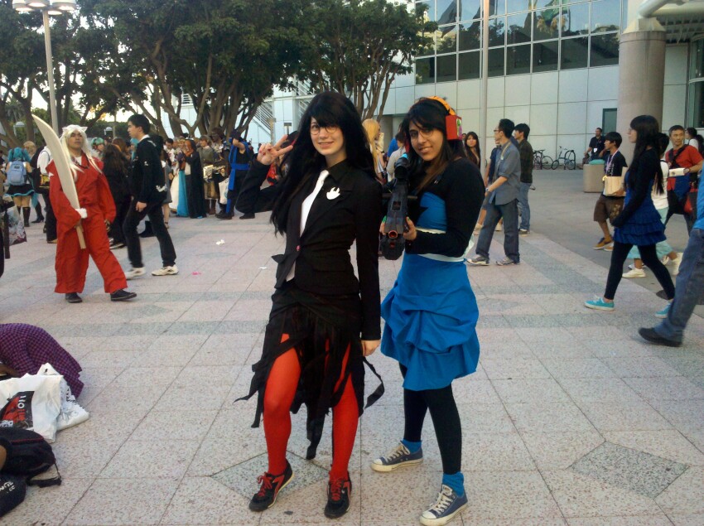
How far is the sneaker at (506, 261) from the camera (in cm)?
722.0
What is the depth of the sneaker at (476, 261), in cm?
738.0
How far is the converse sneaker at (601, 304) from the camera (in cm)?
536.0
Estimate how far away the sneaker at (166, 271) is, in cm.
728.0
